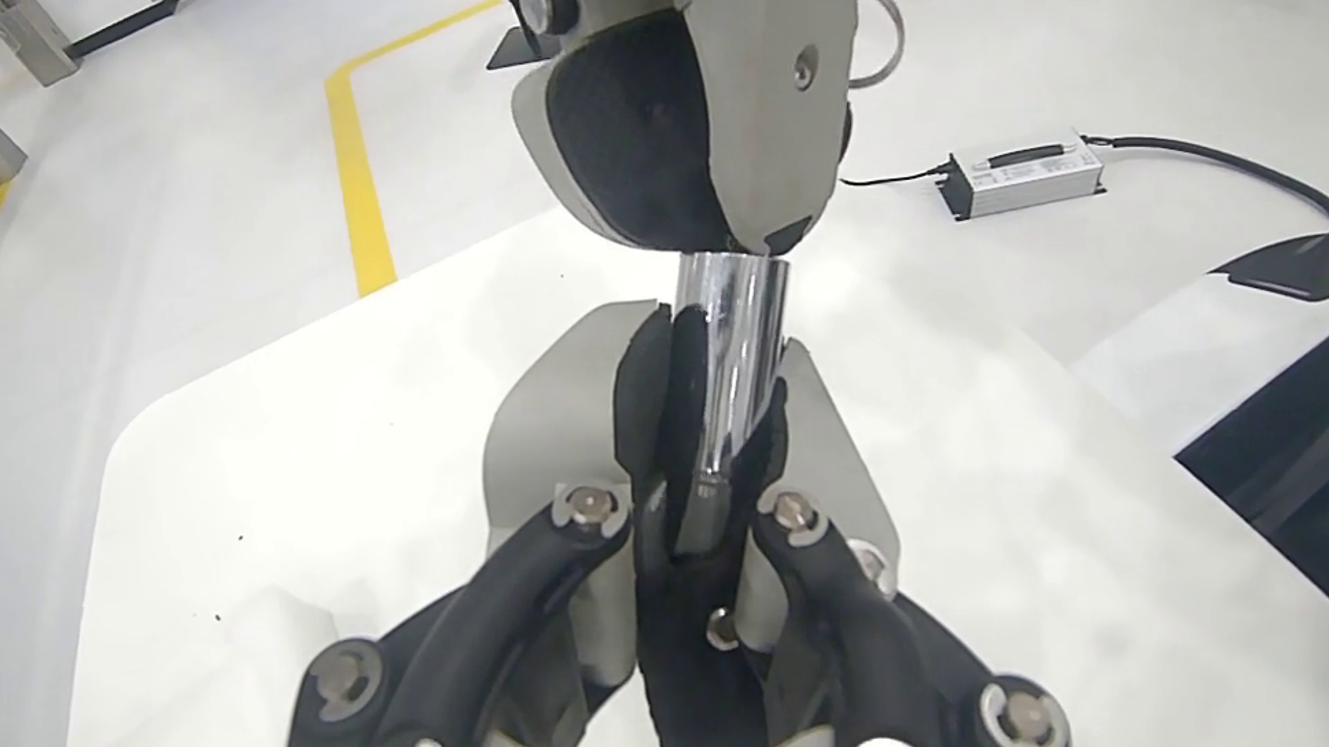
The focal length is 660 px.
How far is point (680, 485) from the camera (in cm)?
10.9
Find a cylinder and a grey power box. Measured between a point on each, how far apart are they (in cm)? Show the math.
Cylinder: pixel (733, 295), depth ≈ 10.7 cm
Grey power box: pixel (1052, 169), depth ≈ 124.7 cm
Difference across the image ≈ 82.8 cm
Depth difference = 124.7 − 10.7 = 114.0 cm
Total distance = √(difference across the image² + depth difference²) = √(82.8² + 114.0²) = 140.9 cm
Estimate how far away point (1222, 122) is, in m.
1.330
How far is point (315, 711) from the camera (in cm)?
7.0
